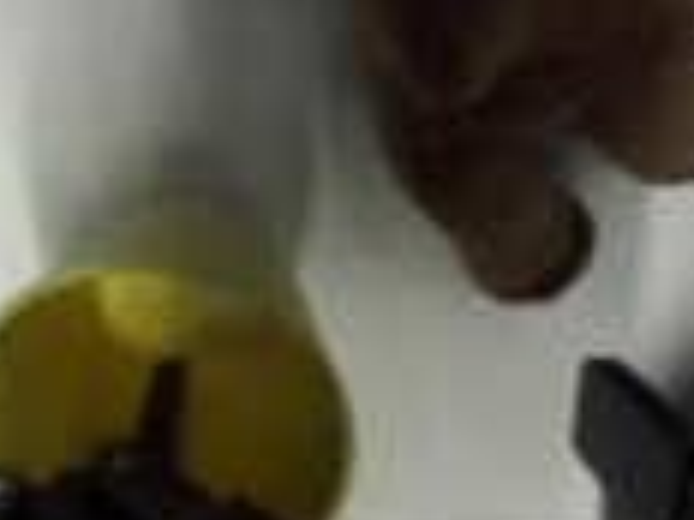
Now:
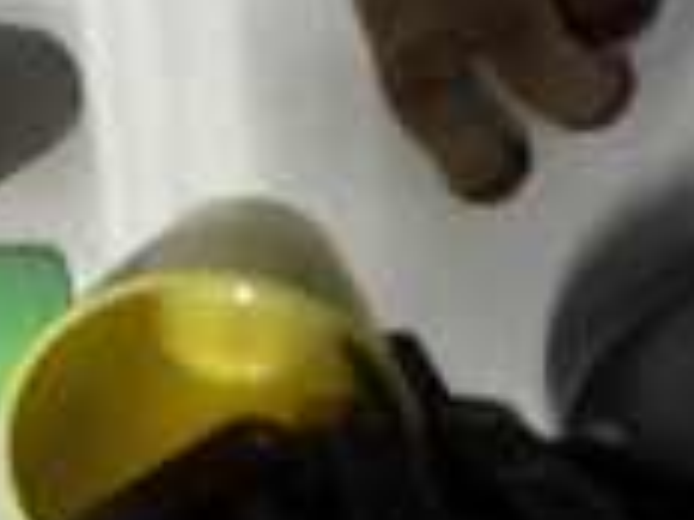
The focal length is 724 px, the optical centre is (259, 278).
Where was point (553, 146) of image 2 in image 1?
[619, 204]
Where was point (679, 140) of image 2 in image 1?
out of view
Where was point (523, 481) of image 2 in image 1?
on the gripper
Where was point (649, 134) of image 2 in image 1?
out of view
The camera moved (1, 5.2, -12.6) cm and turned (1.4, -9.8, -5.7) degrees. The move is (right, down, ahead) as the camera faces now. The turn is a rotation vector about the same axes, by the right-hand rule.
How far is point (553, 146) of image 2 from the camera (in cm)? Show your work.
Match in image 1: (619, 204)
Lens distortion: small
Corrected for the turn = (619, 204) rotated by (-1.4, 9.8, 5.7) degrees = (794, 261)
Shift in x = 794 − 553 = 241 px
Pixels from centre = 794 − 259 = 535 px
Depth = (focal length × move right − pixels from centre × move ahead) / shift = (724 × 1 − 535 × (-12.6)) / 241 = (724 − (-6741)) / 241 = 7465 / 241 = 31.0 cm
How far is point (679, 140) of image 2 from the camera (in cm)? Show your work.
Match in image 1: out of view, so can't triangulate
Depth ≈ 29.6 cm
